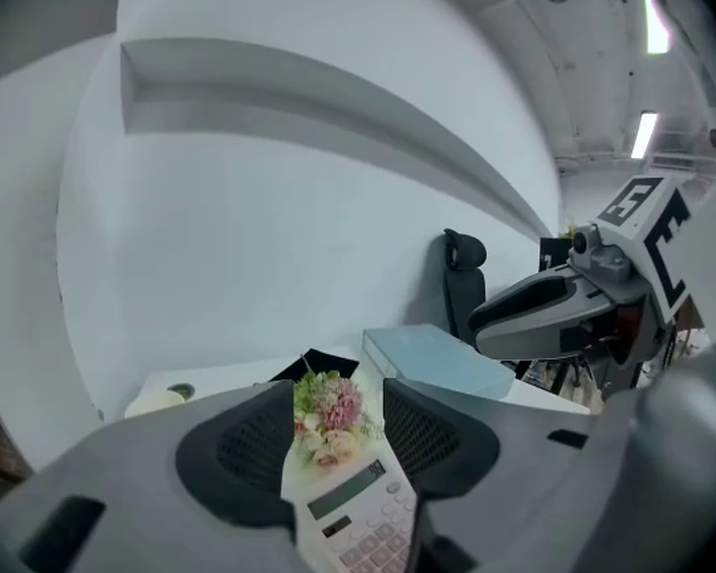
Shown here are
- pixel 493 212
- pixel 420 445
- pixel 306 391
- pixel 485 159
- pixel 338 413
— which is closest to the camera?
pixel 420 445

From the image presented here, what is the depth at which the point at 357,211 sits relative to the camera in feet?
1.973

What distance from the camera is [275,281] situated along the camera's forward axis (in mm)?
495

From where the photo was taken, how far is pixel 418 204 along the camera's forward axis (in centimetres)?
74.4

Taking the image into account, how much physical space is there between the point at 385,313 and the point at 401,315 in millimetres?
85

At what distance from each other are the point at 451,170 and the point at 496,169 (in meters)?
0.230

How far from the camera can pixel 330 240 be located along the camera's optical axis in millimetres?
569

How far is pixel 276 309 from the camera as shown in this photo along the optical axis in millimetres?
506

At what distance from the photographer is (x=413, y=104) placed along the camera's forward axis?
460mm

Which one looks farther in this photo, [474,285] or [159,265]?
[474,285]

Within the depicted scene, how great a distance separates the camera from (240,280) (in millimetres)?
445

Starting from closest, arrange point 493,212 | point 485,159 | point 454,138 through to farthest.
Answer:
point 454,138, point 485,159, point 493,212

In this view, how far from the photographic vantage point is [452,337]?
1.753 feet

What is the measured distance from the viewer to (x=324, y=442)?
0.721ft

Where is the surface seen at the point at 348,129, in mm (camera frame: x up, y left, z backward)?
(497, 21, -533)

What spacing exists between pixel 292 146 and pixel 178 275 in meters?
0.444

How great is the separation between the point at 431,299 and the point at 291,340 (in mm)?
624

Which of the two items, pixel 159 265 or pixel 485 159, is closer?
pixel 159 265

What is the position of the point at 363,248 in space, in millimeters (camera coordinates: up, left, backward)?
(122, -20, -636)

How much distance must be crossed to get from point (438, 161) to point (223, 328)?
3.372 feet

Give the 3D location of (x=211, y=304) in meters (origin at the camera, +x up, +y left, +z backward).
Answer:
(-0.046, 0.356, -0.412)

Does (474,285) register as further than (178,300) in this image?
Yes

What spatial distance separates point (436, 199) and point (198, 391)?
102.2 centimetres
